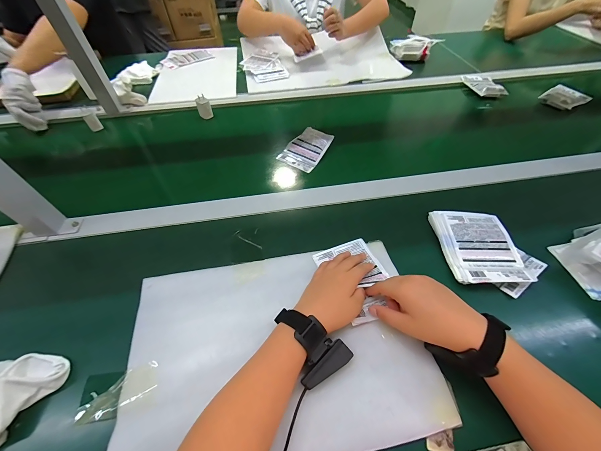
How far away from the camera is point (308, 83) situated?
86.7 cm

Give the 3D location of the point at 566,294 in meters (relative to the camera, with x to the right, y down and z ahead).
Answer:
(0.426, 0.111, 0.420)

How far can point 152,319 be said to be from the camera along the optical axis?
1.253ft

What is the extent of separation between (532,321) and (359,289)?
0.26 m

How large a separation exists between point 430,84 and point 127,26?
73.91 inches

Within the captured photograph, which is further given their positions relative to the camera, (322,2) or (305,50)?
(322,2)

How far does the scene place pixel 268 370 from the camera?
30.7 cm

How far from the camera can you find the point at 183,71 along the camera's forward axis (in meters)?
0.89

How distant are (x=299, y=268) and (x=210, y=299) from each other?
5.77 inches

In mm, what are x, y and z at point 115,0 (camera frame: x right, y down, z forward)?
(-1100, -1341, 1559)

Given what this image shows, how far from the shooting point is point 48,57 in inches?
27.50

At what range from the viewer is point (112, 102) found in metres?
0.74

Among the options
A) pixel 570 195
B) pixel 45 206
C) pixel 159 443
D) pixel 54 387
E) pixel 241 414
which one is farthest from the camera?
pixel 570 195

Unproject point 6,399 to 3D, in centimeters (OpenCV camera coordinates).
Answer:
(-34.9, 20.7, 31.1)

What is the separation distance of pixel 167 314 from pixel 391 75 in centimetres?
90.0

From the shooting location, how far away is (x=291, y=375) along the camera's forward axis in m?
0.32

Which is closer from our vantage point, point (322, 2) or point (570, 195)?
point (570, 195)

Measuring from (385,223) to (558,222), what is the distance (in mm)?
381

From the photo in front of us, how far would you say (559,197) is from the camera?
567 mm

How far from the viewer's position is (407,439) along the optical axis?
0.979 feet

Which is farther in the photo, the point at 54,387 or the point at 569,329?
the point at 569,329

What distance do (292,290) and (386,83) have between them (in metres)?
0.77

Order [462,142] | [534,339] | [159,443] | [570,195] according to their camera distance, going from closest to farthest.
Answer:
[159,443] < [534,339] < [570,195] < [462,142]
